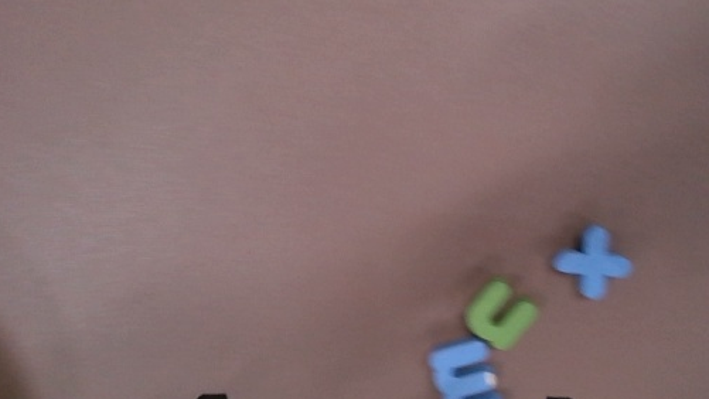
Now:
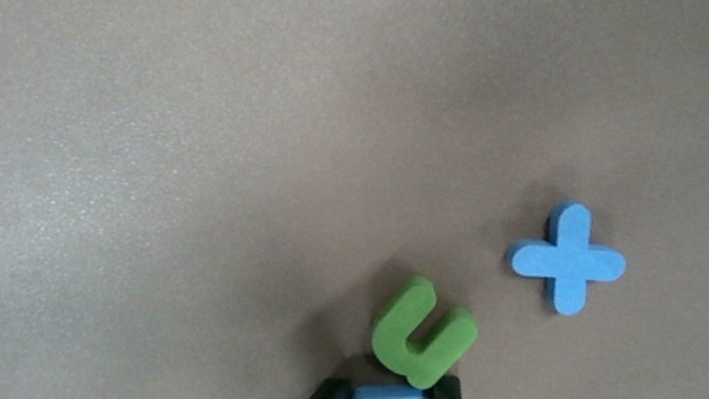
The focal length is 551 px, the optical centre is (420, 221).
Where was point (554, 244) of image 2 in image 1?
[583, 252]
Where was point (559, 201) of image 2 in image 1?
[587, 224]
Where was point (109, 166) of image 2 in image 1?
[303, 202]
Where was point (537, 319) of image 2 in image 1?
[571, 301]
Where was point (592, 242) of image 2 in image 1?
[608, 251]
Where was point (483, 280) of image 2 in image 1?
[536, 275]
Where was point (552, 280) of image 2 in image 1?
[581, 276]
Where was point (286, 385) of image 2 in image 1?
[407, 343]
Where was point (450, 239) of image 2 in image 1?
[516, 249]
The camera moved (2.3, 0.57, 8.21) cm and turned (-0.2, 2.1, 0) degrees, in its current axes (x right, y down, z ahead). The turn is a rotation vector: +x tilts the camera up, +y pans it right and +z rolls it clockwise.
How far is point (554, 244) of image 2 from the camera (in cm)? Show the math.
Match in image 1: (583, 252)
Lens distortion: small
With the camera's turn undone = (583, 252) rotated by (0.2, -2.1, 0) degrees = (561, 250)
Disparity in x = 561 - 554 = 7 px, too small to triangulate
Depth by eye ≈ 14.1 cm
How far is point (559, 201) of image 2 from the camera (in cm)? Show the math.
Match in image 1: (587, 224)
Lens distortion: small
With the camera's turn undone = (587, 224) rotated by (0.2, -2.1, 0) degrees = (565, 222)
Disparity in y = 222 - 201 = 21 px
Pixels from centre = 222 - 221 = 1 px
Depth = (focal length × move down - pixels from centre × move ahead) / disparity = (551 × 0.57 - 1 × 8.21) / 21 = (314.07 - 8.21) / 21 = 305.86 / 21 = 14.6 cm
